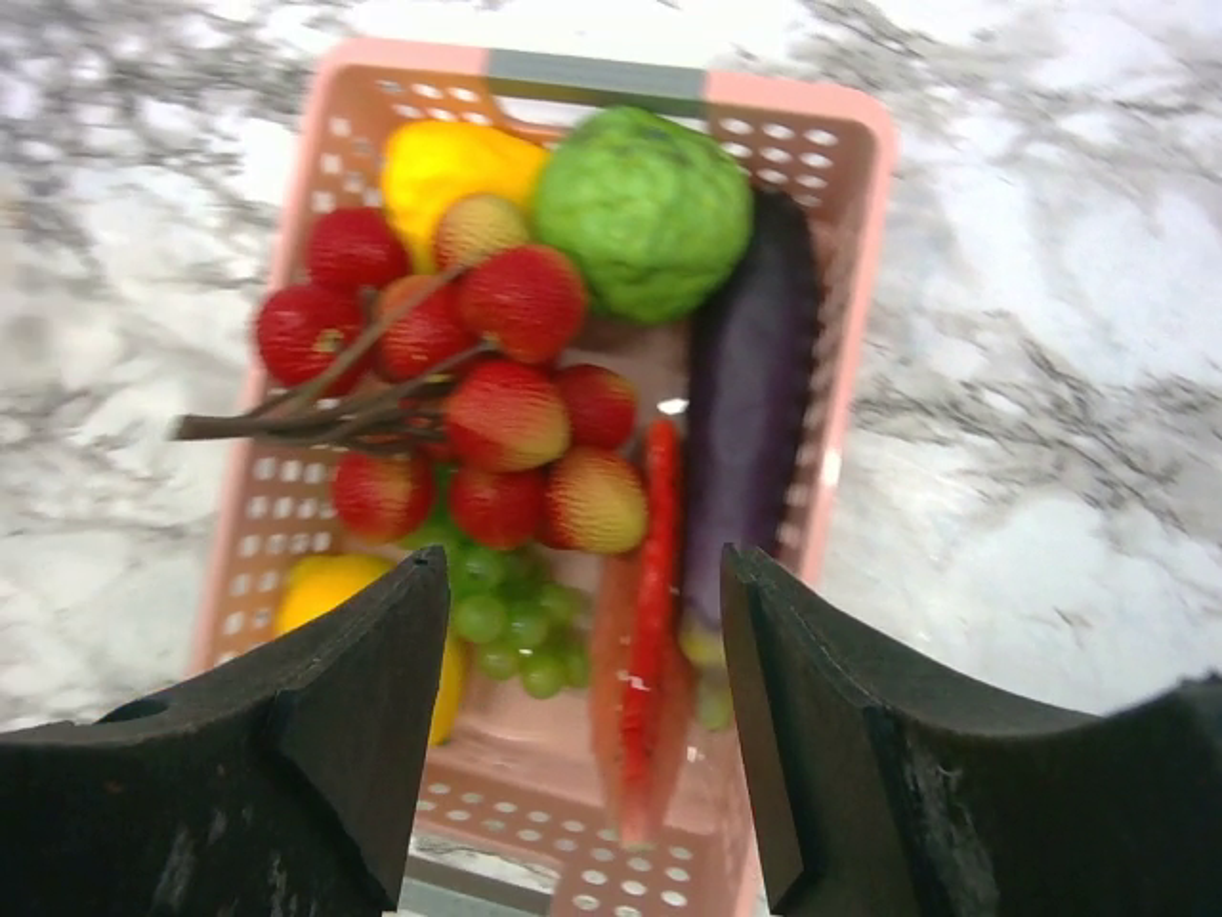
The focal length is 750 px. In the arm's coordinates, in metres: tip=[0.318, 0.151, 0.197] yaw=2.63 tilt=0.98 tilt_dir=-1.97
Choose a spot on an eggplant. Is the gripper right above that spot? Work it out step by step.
Eggplant: pixel (753, 333)
Spot straight below the gripper: (656, 551)
Offset right in the picture ≈ 0.036 m
Offset up in the picture ≈ 0.080 m
Picture right, in the arm's axes = (cos(yaw), sin(yaw)) = (cos(2.63), sin(2.63)) = (-0.872, 0.490)
Picture up, in the arm's axes = (-sin(yaw), cos(yaw)) = (-0.490, -0.872)
Move = offset right × picture right + offset up × picture up = 0.036 × (-0.872, 0.490) + 0.080 × (-0.490, -0.872) = (-0.071, -0.052) m
Goal = tip + move = (0.318, 0.151) + (-0.071, -0.052) = (0.247, 0.099) m
Length of the move = √((-0.071)² + (-0.052)²) = 0.088 m
Lined up (within 0.02 m)? 0.088 ≥ 0.02, so no
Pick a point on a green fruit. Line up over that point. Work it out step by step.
Green fruit: pixel (642, 199)
Spot straight below the gripper: (656, 551)
Offset right in the picture ≈ 0.003 m
Offset up in the picture ≈ 0.109 m
Picture right, in the arm's axes = (cos(yaw), sin(yaw)) = (cos(2.63), sin(2.63)) = (-0.872, 0.490)
Picture up, in the arm's axes = (-sin(yaw), cos(yaw)) = (-0.490, -0.872)
Move = offset right × picture right + offset up × picture up = 0.003 × (-0.872, 0.490) + 0.109 × (-0.490, -0.872) = (-0.056, -0.094) m
Goal = tip + move = (0.318, 0.151) + (-0.056, -0.094) = (0.262, 0.057) m
Length of the move = √((-0.056)² + (-0.094)²) = 0.109 m
Lined up to begin with (within 0.02 m)? 0.109 ≥ 0.02, so no
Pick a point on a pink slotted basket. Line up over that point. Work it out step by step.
Pink slotted basket: pixel (510, 788)
Spot straight below the gripper: (656, 551)
Offset right in the picture ≈ -0.072 m
Offset up in the picture ≈ -0.103 m
Picture right, in the arm's axes = (cos(yaw), sin(yaw)) = (cos(2.63), sin(2.63)) = (-0.872, 0.490)
Picture up, in the arm's axes = (-sin(yaw), cos(yaw)) = (-0.490, -0.872)
Move = offset right × picture right + offset up × picture up = -0.072 × (-0.872, 0.490) + (-0.103) × (-0.490, -0.872) = (0.113, 0.055) m
Goal = tip + move = (0.318, 0.151) + (0.113, 0.055) = (0.431, 0.206) m
Length of the move = √(0.113² + 0.055²) = 0.126 m
Lined up to begin with (within 0.02 m)? 0.126 ≥ 0.02, so no
